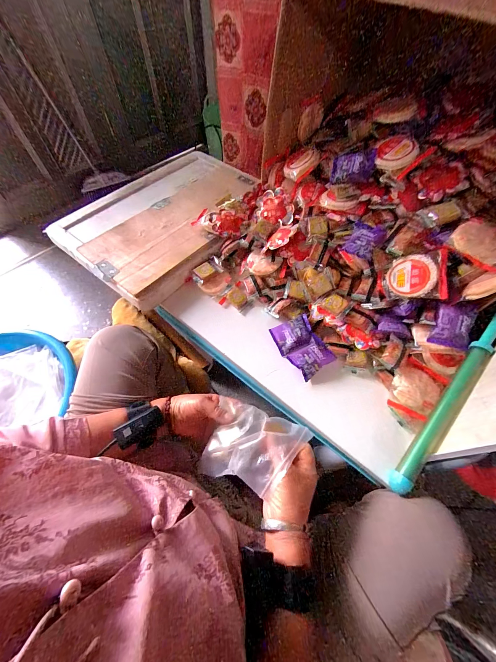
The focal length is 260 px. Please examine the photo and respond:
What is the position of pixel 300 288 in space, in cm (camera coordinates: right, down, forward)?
(11.1, -9.1, 54.5)

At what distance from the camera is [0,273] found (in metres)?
1.419

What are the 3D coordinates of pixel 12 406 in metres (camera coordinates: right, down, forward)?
(-0.492, 0.157, 0.535)

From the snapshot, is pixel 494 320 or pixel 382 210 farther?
pixel 382 210

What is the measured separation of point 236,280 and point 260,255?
79mm

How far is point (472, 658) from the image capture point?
0.555 meters

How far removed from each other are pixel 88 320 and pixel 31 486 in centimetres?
103.9

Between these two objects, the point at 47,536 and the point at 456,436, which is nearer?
the point at 47,536

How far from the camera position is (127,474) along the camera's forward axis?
300 millimetres

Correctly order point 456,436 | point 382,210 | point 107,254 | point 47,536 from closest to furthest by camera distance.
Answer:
1. point 47,536
2. point 456,436
3. point 382,210
4. point 107,254

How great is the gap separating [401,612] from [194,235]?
74.6 centimetres

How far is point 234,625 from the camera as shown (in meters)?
0.223

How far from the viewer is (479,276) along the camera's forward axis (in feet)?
1.443

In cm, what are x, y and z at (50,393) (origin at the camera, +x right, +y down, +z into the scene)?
(-43.1, 13.6, 55.7)

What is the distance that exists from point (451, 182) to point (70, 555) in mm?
753

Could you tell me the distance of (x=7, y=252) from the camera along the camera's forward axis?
56.76 inches

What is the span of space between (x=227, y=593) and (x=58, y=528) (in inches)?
6.37

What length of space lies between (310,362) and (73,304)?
3.905 feet

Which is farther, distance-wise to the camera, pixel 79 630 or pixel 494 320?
pixel 494 320

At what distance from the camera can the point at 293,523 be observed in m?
0.324

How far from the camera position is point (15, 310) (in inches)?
54.96

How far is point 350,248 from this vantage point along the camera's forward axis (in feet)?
1.629

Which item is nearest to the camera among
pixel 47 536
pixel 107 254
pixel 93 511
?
pixel 47 536
